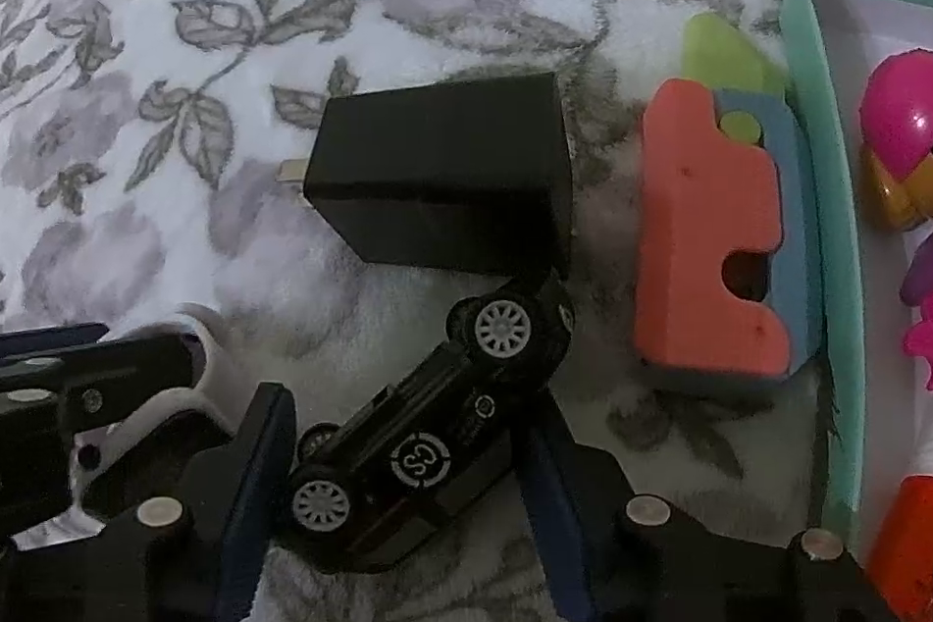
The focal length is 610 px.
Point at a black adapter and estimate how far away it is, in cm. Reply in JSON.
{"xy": [441, 174], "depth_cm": 11.3}
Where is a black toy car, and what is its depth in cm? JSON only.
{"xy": [387, 480], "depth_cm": 10.0}
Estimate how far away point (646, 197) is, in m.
0.125
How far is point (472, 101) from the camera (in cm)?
11.8
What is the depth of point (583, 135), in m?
0.153
